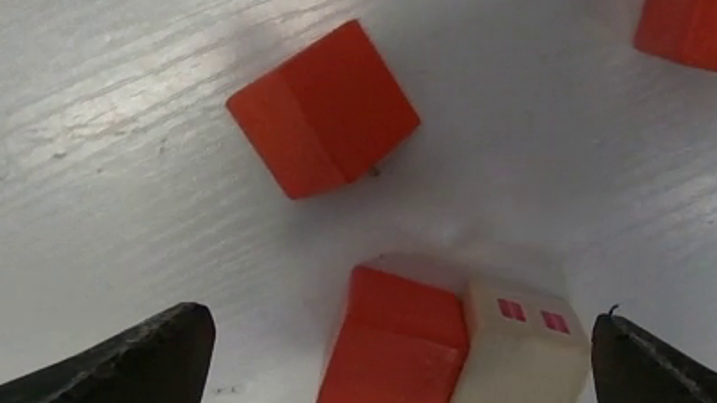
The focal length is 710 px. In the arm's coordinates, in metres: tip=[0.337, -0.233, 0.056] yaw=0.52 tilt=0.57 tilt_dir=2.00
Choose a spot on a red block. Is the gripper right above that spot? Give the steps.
Red block: pixel (403, 340)
Going straight down, the gripper lands at: (396, 284)
Gap right in the image ~ 0.002 m
Gap up in the image ~ -0.009 m
Image right, in the arm's axes = (cos(yaw), sin(yaw)) = (cos(0.52), sin(0.52)) = (0.868, 0.497)
Image up, in the arm's axes = (-sin(yaw), cos(yaw)) = (-0.497, 0.868)
Move = gap right * image right + gap up * image up = 0.002 * (0.868, 0.497) + (-0.009) * (-0.497, 0.868) = (0.006, -0.007) m
Goal = tip + move = (0.337, -0.233) + (0.006, -0.007) = (0.343, -0.240) m
Distance to move = sqrt(0.006**2 + (-0.007)**2) = 0.009 m
Lined up (within 0.02 m)? 0.009 < 0.02, so yes
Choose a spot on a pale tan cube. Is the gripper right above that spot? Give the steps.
Pale tan cube: pixel (527, 366)
Going straight down, the gripper lands at: (396, 284)
Gap right in the image ~ 0.030 m
Gap up in the image ~ -0.015 m
Image right, in the arm's axes = (cos(yaw), sin(yaw)) = (cos(0.52), sin(0.52)) = (0.868, 0.497)
Image up, in the arm's axes = (-sin(yaw), cos(yaw)) = (-0.497, 0.868)
Move = gap right * image right + gap up * image up = 0.030 * (0.868, 0.497) + (-0.015) * (-0.497, 0.868) = (0.033, 0.002) m
Goal = tip + move = (0.337, -0.233) + (0.033, 0.002) = (0.370, -0.231) m
Distance to move = sqrt(0.033**2 + 0.002**2) = 0.033 m
Lined up (within 0.02 m)? 0.033 >= 0.02, so no
